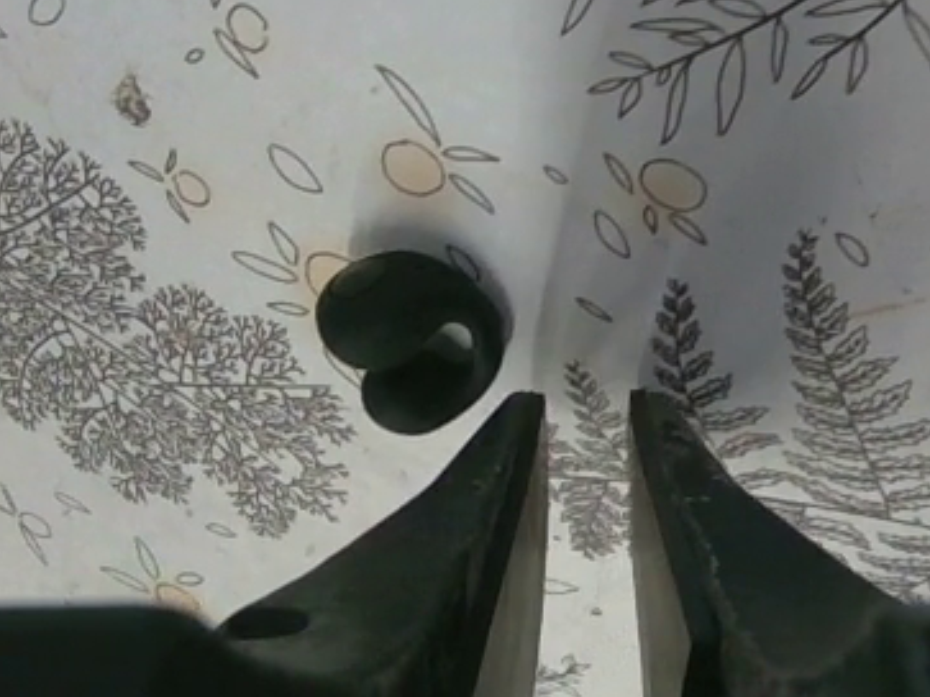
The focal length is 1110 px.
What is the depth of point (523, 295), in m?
0.147
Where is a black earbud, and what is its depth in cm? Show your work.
Position in the image: (411, 324)
Edges: (367, 256), (462, 408)
Span in pixels = √((462 - 367)² + (408 - 256)²) = 179 px
True span ≈ 2.5 cm
Distance = focal length × true span / span in pixels = 1110 × 2.5 / 179 = 15.5 cm
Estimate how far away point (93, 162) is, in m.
0.157
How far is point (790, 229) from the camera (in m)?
0.130
